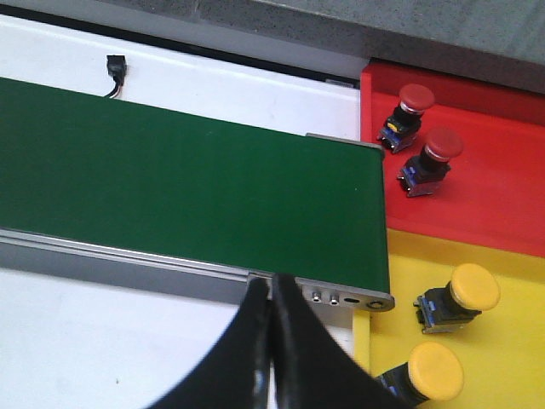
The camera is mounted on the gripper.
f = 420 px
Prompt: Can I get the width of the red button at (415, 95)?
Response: About 3.4 cm.

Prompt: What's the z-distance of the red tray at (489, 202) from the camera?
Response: About 47.8 cm.

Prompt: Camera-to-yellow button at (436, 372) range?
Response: About 27.7 cm.

